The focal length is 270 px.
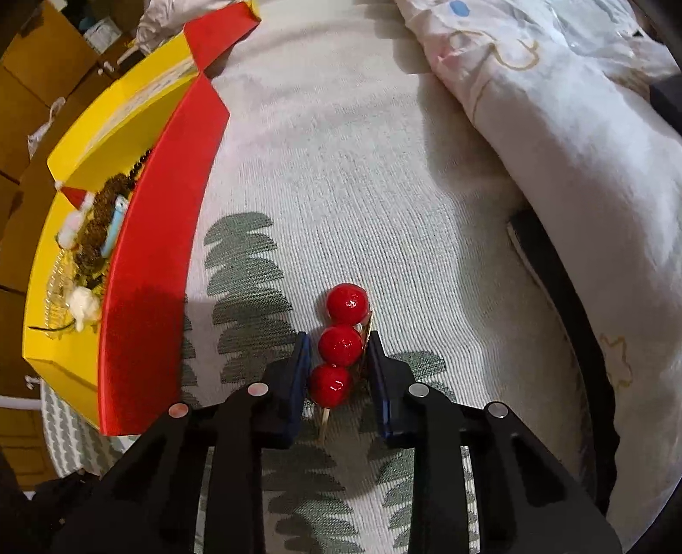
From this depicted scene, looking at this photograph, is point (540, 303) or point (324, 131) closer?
point (540, 303)

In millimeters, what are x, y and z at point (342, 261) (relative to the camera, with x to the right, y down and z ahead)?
(1, -8, 135)

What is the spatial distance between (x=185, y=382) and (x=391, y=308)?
123mm

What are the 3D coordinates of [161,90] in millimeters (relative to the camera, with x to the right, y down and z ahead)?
(-186, -193, 178)

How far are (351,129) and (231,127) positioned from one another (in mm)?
106

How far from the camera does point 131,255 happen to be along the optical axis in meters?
0.10

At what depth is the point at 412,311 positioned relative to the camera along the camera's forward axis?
12.5cm

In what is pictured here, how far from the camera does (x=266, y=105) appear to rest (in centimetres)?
18.4

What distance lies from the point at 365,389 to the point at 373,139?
0.14 metres

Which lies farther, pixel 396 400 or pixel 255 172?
pixel 255 172

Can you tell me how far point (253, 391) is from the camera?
77mm

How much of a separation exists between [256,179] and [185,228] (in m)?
0.06

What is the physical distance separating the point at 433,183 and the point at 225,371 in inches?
6.09

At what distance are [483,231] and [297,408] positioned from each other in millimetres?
125

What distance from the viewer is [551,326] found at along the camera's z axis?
0.11m

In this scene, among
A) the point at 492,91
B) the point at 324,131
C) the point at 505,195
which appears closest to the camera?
the point at 492,91

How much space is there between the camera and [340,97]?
0.17 metres

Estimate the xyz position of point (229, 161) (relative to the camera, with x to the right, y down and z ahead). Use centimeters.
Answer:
(-8.2, -8.5, 17.2)

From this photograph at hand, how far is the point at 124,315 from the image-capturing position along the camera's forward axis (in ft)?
0.31

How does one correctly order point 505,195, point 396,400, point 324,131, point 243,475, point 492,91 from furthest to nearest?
point 324,131 → point 505,195 → point 492,91 → point 396,400 → point 243,475

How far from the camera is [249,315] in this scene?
13.3cm

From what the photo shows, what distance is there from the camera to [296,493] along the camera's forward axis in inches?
4.13
